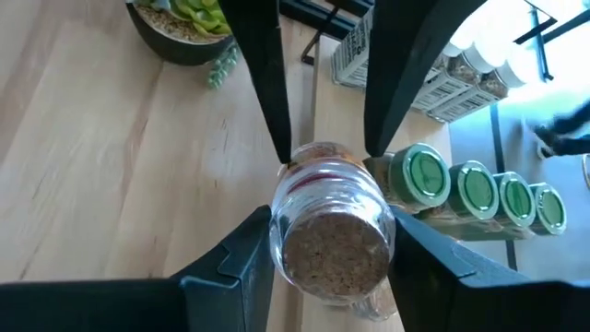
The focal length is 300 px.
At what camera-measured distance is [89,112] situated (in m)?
0.263

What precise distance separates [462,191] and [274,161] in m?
0.183

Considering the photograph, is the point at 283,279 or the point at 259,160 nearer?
the point at 283,279

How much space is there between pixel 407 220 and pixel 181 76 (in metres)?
0.287

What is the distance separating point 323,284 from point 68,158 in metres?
0.261

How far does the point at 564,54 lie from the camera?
2.511 meters

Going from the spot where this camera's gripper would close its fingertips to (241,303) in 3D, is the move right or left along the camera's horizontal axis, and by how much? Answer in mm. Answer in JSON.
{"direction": "left", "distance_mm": 22}

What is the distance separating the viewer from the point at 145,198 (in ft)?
0.865

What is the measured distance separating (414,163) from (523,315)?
0.166m

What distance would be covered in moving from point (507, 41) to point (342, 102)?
0.172m

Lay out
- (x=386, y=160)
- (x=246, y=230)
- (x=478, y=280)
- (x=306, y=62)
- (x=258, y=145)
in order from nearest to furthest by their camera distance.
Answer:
(x=478, y=280), (x=246, y=230), (x=386, y=160), (x=258, y=145), (x=306, y=62)

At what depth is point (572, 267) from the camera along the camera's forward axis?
1866 millimetres

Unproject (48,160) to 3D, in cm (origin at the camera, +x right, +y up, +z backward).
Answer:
(-20.6, 0.6, -24.1)

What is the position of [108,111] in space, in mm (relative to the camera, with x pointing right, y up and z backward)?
(-174, 51, -269)

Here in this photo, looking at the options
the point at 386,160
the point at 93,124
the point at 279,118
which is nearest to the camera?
the point at 279,118

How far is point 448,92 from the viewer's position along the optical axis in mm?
317

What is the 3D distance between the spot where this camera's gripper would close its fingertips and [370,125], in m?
0.049

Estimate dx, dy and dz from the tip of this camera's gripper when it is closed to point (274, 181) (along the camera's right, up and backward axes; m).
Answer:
(-0.038, 0.003, -0.209)

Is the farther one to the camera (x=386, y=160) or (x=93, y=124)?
(x=93, y=124)

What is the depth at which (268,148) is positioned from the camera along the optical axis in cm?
32.6

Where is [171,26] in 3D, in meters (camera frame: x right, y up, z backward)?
(-0.107, 0.117, -0.246)

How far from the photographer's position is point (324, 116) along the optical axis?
1.034 feet

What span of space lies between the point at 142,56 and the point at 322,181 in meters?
0.284

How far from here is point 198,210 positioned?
11.01 inches

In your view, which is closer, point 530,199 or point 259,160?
point 530,199

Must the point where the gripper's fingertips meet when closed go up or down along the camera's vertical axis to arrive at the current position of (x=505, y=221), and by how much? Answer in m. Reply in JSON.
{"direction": "down", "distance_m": 0.025}

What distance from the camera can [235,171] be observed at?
304 millimetres
